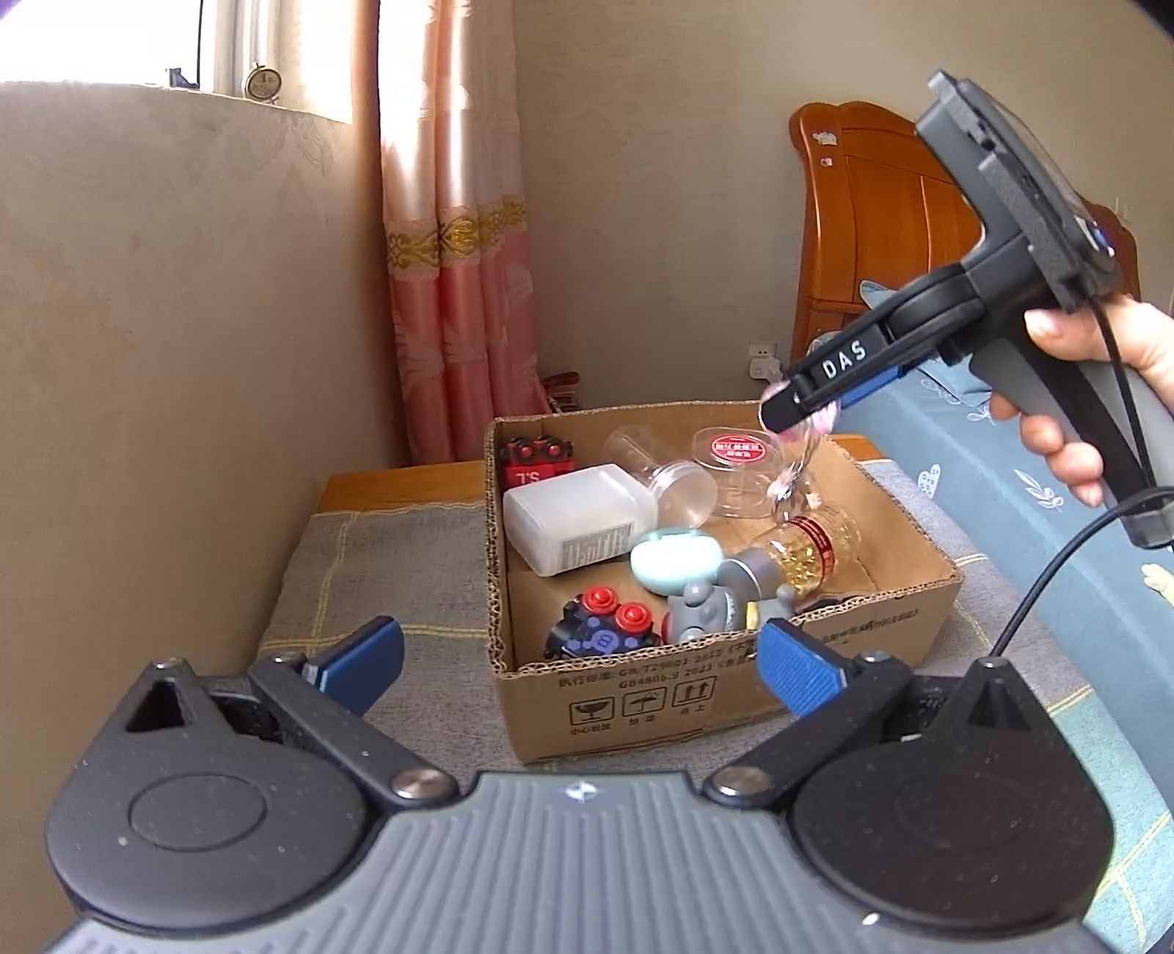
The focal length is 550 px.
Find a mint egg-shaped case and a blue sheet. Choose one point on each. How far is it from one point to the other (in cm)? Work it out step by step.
Mint egg-shaped case: pixel (676, 562), depth ≈ 32.2 cm
Blue sheet: pixel (1028, 500), depth ≈ 62.2 cm
Difference across the image ≈ 62.2 cm
Depth difference = 62.2 − 32.2 = 30.0 cm
Distance = √(difference across the image² + depth difference²) = √(62.2² + 30.0²) = 69.1 cm
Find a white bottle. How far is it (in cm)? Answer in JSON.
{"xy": [580, 518], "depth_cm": 32.7}
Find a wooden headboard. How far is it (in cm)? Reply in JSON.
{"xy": [881, 221], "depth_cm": 111.6}
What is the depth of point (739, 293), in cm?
136.3
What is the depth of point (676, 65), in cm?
102.1
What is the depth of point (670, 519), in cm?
37.4
